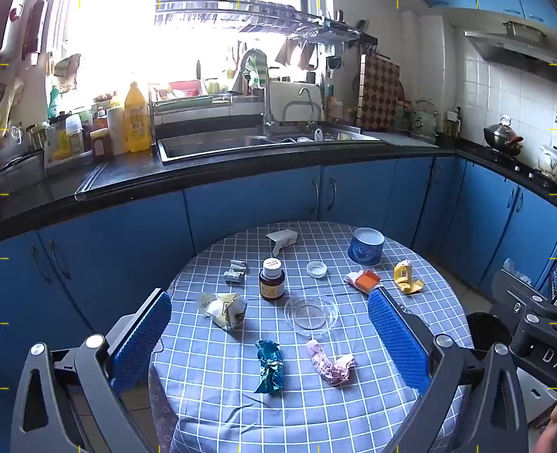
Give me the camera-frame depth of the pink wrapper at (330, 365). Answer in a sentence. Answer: Looking through the camera, the pink wrapper at (330, 365) is about 26.9 centimeters away.
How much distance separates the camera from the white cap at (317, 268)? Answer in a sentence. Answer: The white cap at (317, 268) sits 47.3 centimeters from the camera.
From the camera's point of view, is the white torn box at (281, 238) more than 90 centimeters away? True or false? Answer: False.
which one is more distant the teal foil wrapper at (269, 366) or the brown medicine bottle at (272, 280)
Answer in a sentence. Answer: Depth comparison of the teal foil wrapper at (269, 366) and the brown medicine bottle at (272, 280): the farther is the brown medicine bottle.
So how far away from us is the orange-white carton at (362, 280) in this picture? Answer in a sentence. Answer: The depth of the orange-white carton at (362, 280) is 40.5 centimeters.
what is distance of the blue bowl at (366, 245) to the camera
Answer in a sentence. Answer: Relative to the camera, the blue bowl at (366, 245) sits at a depth of 46.8 centimeters.
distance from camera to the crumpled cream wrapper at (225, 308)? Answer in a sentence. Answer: Looking through the camera, the crumpled cream wrapper at (225, 308) is about 33.6 centimeters away.
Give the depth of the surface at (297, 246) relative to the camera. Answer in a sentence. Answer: Measured from the camera, the surface at (297, 246) is 54.2 centimeters away.
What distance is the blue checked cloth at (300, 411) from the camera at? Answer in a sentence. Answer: From the lens, the blue checked cloth at (300, 411) is about 23.2 centimeters away.
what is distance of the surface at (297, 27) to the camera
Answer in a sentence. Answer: The camera is separated from the surface at (297, 27) by 67.6 centimeters.
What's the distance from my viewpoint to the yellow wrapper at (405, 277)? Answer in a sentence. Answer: From where the picture was taken, the yellow wrapper at (405, 277) is about 42.6 centimeters away.
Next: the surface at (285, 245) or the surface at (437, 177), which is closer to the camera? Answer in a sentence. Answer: Comparing the surface at (285, 245) with the surface at (437, 177), the nearer to the camera is the surface at (285, 245).
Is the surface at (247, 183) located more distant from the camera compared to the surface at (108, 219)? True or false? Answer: True.
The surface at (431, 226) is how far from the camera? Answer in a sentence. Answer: The surface at (431, 226) lies at roughly 124.5 centimeters from the camera.
